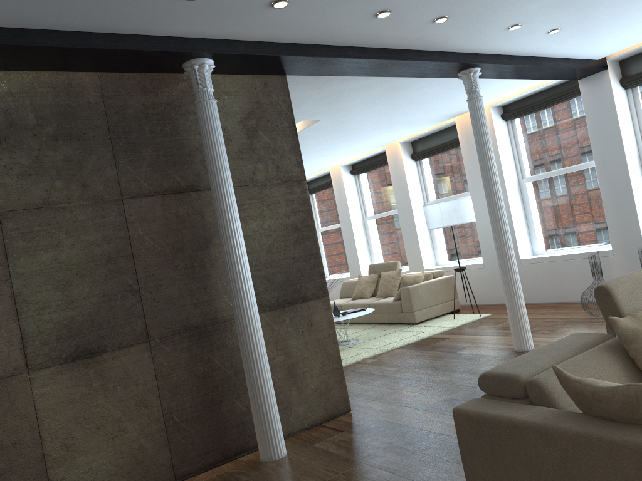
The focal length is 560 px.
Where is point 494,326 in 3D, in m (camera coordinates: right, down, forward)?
(2.22, 1.10, 7.08)

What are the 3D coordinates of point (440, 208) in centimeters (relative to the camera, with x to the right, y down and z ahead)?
(167, -45, 779)

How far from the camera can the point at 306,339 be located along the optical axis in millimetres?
4533

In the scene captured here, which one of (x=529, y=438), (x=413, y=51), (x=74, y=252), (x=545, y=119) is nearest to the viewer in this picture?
(x=529, y=438)

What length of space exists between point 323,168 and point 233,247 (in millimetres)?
7603

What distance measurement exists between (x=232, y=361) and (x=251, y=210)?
118 centimetres

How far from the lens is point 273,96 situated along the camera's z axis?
4627 mm

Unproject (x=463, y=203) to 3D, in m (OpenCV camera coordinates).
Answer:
(2.00, -0.52, 7.78)

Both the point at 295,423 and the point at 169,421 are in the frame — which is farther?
the point at 295,423

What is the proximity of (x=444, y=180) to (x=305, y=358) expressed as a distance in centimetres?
607

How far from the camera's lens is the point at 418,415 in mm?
4274

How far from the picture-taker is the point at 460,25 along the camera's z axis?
4596mm

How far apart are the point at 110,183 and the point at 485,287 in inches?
260

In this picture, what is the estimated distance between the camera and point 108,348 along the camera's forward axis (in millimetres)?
3695

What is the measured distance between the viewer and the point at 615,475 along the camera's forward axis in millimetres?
1897

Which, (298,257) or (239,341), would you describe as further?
(298,257)

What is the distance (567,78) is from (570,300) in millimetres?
2979

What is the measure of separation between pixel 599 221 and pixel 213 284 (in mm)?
5723

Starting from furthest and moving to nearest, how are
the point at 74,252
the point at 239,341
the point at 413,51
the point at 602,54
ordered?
the point at 602,54
the point at 413,51
the point at 239,341
the point at 74,252

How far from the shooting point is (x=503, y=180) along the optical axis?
8298 mm

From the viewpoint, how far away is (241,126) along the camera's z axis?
4.43 m

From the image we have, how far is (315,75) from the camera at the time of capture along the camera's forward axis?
15.9 ft

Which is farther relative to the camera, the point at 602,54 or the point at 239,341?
the point at 602,54
